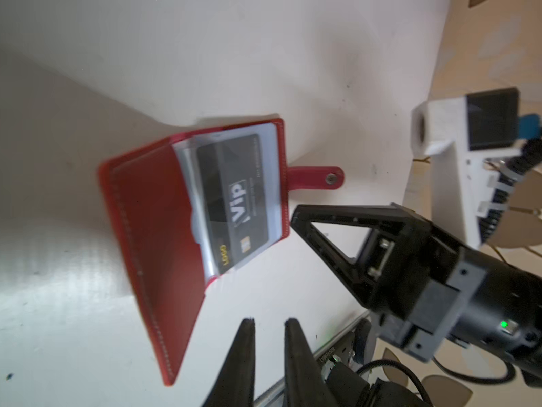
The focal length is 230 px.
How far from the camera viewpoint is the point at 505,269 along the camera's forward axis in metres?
0.14

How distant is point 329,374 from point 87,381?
13.06 inches

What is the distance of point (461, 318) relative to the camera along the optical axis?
143 mm

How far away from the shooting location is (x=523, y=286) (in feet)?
0.46

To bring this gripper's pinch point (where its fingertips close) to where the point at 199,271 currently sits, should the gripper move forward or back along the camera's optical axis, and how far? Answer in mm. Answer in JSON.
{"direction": "forward", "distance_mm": 57}

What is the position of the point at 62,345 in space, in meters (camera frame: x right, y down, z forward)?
(-0.107, 0.068, 0.116)

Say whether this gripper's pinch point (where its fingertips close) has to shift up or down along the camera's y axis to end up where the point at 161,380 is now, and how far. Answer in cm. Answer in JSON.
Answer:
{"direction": "down", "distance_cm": 6.9}

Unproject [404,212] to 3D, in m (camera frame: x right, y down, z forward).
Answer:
(0.090, 0.006, 0.153)

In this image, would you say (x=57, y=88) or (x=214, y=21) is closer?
(x=57, y=88)

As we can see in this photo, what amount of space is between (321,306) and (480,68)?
573mm

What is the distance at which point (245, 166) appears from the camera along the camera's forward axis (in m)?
0.17

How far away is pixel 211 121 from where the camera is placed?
0.476 ft

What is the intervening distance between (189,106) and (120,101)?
0.04 m

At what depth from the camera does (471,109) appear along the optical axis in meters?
0.13

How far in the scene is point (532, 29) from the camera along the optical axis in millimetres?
432

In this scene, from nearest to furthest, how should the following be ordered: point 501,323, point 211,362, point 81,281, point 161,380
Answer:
point 81,281
point 501,323
point 161,380
point 211,362

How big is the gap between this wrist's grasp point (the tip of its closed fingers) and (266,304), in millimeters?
144

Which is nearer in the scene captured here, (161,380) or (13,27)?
(13,27)

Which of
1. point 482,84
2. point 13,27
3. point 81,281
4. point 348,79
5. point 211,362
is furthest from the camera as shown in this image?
point 482,84

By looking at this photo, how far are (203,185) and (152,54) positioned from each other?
6.9cm

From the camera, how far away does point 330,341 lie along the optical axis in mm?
380

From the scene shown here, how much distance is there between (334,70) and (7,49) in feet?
0.74

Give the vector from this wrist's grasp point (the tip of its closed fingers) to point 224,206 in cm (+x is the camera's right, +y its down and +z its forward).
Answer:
(-3.3, -4.8, 6.5)

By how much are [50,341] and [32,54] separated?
12.1 cm

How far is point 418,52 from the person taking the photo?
1.289 feet

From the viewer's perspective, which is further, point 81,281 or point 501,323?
point 501,323

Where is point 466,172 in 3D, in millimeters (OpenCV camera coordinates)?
(119, -17, 137)
